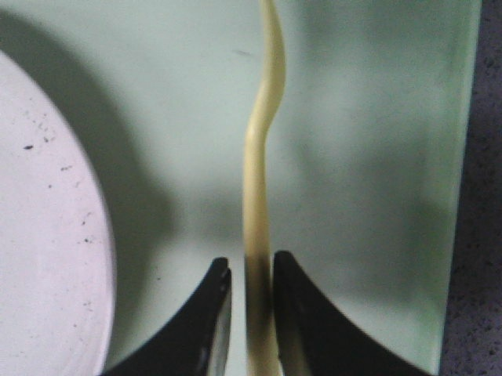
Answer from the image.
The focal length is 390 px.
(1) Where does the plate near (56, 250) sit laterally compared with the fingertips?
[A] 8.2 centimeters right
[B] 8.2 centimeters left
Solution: B
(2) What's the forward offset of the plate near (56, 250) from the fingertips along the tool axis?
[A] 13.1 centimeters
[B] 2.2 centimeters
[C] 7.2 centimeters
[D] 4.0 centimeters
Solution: D
